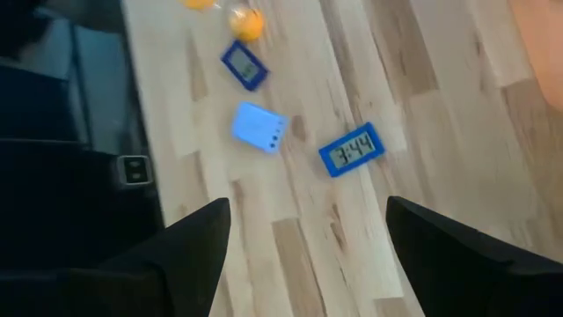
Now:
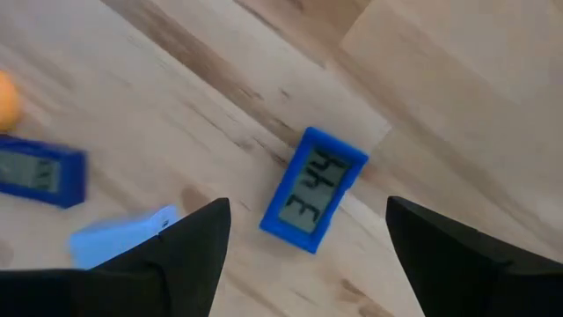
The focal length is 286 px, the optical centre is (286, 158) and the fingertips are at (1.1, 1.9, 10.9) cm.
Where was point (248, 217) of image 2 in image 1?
[316, 144]
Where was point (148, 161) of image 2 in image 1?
[292, 93]
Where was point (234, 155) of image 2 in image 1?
[329, 114]
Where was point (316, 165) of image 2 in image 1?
[360, 141]
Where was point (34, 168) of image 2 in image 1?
[246, 65]
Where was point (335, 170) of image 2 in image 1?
[366, 148]
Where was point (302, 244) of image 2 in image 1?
[330, 170]
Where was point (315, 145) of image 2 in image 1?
[366, 131]
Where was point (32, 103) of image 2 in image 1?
[263, 37]
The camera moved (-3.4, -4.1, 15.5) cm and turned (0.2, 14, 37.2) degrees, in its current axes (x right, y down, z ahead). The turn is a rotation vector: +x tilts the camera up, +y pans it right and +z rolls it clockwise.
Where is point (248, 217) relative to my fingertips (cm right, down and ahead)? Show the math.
Match in image 1: (316, 144)
Lens distortion: small
Without the rotation = (316, 144) rotated by (-0.2, -14, -37.2) degrees = (236, 152)
Parallax in y = 152 − 217 = -65 px
Pixels from centre = 152 − 158 = -6 px
Depth = (focal length × move down − pixels from centre × move ahead) ÷ parallax = (286 × (-4.1) − (-6) × 15.5) ÷ (-65) = (-1172.6 − (-93)) ÷ (-65) = -1079.6 ÷ (-65) = 16.6 cm
Right of the camera = (x − centre x) × depth ÷ focal length = (248 − 286) × 16.6 ÷ 286 = -2.2 cm
Down from the camera = (y − centre y) × depth ÷ focal length = (217 − 158) × 16.6 ÷ 286 = 3.4 cm
From the fingertips = (right, down, depth) − fingertips = (-2.2, 3.4, 16.6) − (1.1, 1.9, 10.9) = (-3.3, 1.5, 5.7) cm
Between the fingers? no
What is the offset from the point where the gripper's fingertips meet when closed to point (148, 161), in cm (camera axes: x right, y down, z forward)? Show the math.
Match in image 1: (292, 93)
Lens distortion: small
Without the rotation = (292, 93) rotated by (-0.2, -14, -37.2) degrees = (183, 124)
Parallax in y = 124 − 161 = -37 px
Pixels from centre = 124 − 158 = -34 px
Depth = (focal length × move down − pixels from centre × move ahead) ÷ parallax = (286 × (-4.1) − (-34) × 15.5) ÷ (-37) = (-1172.6 − (-527)) ÷ (-37) = -645.6 ÷ (-37) = 17.4 cm
Right of the camera = (x − centre x) × depth ÷ focal length = (148 − 286) × 17.4 ÷ 286 = -8.4 cm
Down from the camera = (y − centre y) × depth ÷ focal length = (161 − 158) × 17.4 ÷ 286 = 0.2 cm
From the fingertips = (right, down, depth) − fingertips = (-8.4, 0.2, 17.4) − (1.1, 1.9, 10.9) = (-9.5, -1.7, 6.5) cm
Between the fingers? no
